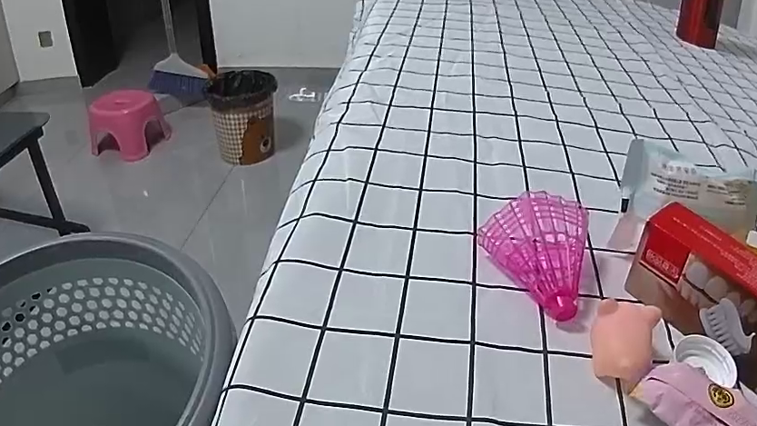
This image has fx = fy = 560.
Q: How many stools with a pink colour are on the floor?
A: One
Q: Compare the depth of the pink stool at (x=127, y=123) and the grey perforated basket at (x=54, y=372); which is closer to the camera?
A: The grey perforated basket.
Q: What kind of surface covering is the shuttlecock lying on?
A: A white and black checked cloth
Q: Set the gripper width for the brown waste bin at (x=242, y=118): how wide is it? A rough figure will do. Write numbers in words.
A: Eight inches.
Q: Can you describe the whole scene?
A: A table with a white cloth in a black grid pattern holds a pink shuttlecock, a small peach-coloured figure, a red box and a few other small items. Beside it on the shiny grey floor are a large grey basket with holes, a pink stool and a lined waste bin. A broom stands near a doorway in the background.
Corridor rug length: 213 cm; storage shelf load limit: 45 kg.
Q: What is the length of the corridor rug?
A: 213 cm
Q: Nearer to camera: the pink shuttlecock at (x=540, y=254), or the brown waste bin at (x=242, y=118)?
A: The pink shuttlecock.
